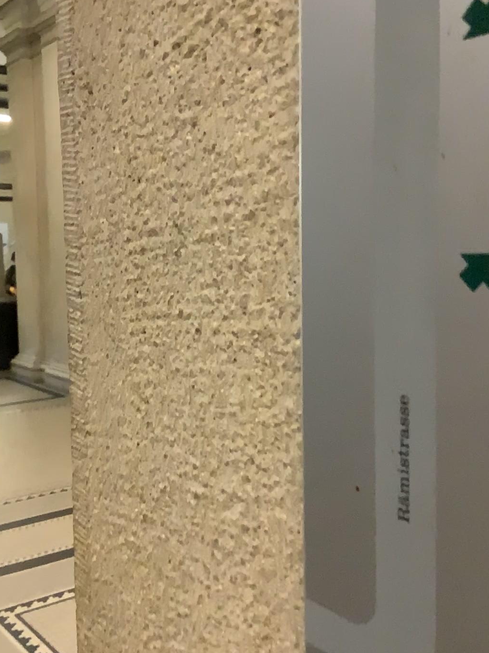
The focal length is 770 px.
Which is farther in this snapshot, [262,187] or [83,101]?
[83,101]

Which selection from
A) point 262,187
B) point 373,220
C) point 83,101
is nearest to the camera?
point 373,220

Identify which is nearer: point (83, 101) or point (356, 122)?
point (356, 122)

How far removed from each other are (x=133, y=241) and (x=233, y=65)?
104mm

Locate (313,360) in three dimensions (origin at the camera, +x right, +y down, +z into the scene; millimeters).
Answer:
(23, 11, 266)

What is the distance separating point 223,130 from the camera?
1.01ft

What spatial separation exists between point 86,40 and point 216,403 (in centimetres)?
20

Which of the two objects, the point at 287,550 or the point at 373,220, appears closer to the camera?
the point at 373,220

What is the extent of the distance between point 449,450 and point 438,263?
5 centimetres

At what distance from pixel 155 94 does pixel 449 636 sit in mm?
248

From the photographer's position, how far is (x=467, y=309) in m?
0.21

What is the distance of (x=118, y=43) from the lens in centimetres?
36

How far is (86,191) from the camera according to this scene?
1.32 feet

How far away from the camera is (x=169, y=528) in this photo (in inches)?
14.5

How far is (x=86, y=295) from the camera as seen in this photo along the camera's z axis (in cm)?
41

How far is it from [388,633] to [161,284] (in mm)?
179

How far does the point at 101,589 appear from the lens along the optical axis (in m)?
0.43

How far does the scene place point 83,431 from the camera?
42cm

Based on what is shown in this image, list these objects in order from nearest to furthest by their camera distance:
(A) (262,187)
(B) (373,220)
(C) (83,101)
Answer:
1. (B) (373,220)
2. (A) (262,187)
3. (C) (83,101)

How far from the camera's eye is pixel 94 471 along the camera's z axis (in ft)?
1.37

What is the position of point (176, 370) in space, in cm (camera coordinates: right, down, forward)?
(-3, 2, 35)

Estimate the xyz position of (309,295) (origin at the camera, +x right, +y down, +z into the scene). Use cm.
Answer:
(2, -1, 26)

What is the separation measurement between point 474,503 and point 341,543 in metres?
0.06
